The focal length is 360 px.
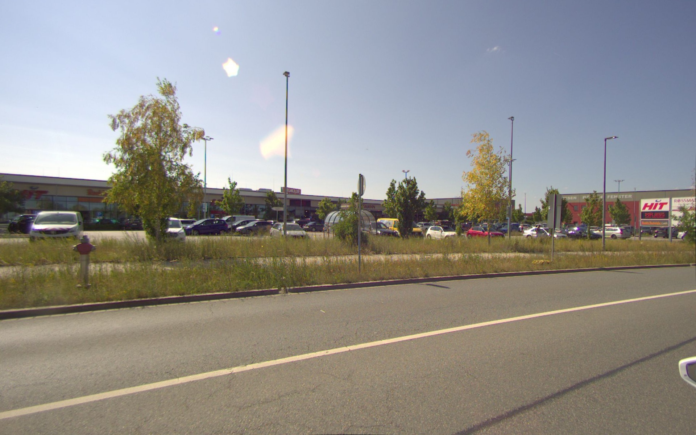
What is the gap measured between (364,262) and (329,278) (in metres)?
2.53

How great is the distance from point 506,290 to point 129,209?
1265cm

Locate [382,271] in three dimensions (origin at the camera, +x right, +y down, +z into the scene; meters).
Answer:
(0.86, 1.34, 9.65)

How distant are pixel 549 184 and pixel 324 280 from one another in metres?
30.9

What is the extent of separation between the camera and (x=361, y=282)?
870cm

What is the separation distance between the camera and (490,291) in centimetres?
798

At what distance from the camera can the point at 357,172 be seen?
10514mm

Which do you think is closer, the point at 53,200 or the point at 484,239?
the point at 484,239

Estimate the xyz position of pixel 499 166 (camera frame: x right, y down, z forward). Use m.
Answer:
(9.04, -3.13, 21.66)

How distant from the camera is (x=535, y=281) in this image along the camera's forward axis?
971cm

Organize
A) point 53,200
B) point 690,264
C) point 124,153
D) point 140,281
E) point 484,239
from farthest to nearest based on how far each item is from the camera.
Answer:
point 53,200
point 484,239
point 690,264
point 124,153
point 140,281

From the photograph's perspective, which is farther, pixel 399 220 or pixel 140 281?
pixel 399 220

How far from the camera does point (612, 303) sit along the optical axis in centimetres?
679

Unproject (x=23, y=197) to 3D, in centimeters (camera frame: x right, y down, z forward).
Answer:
(-4258, -283, 4637)

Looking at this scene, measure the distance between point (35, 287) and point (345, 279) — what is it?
588 centimetres

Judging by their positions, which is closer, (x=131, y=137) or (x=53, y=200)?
(x=131, y=137)

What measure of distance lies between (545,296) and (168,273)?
8.40 metres

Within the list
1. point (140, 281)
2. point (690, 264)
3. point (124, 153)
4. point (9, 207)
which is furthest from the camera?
point (9, 207)

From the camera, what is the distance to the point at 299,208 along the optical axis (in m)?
70.4

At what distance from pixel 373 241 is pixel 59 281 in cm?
1204

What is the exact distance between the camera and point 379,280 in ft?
29.4

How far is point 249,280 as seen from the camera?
26.8ft

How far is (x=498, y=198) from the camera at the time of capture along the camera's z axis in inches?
861
